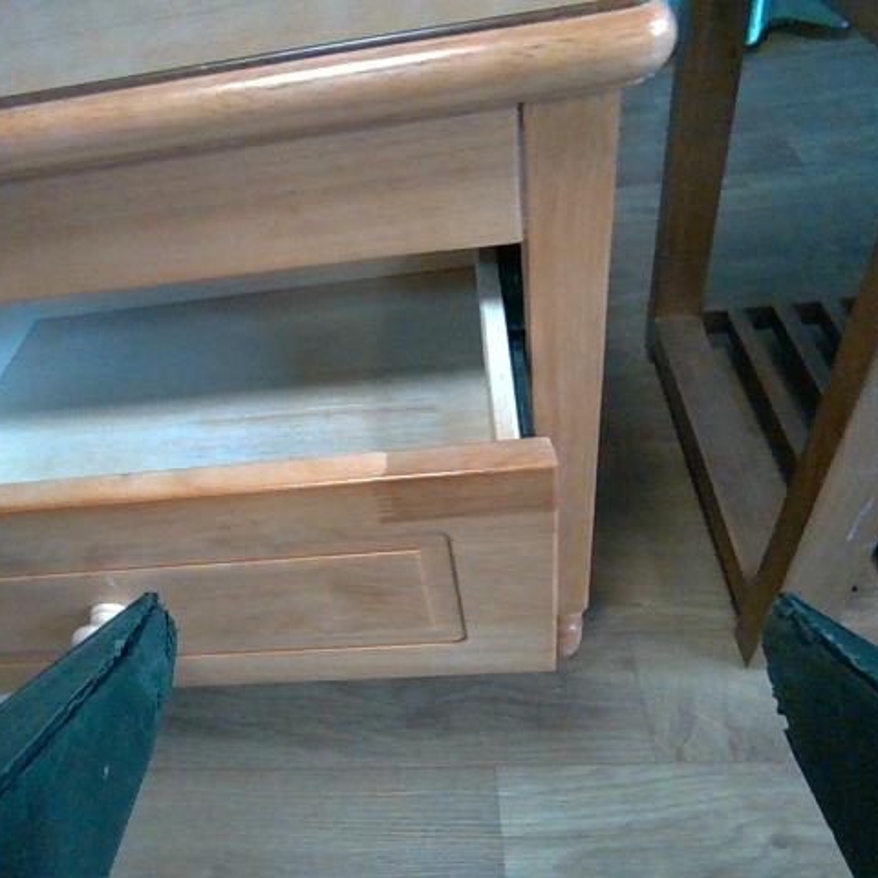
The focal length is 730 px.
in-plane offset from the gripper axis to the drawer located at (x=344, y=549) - left: 2.6 cm, down: 10.0 cm
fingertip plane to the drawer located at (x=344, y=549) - 14.1 cm
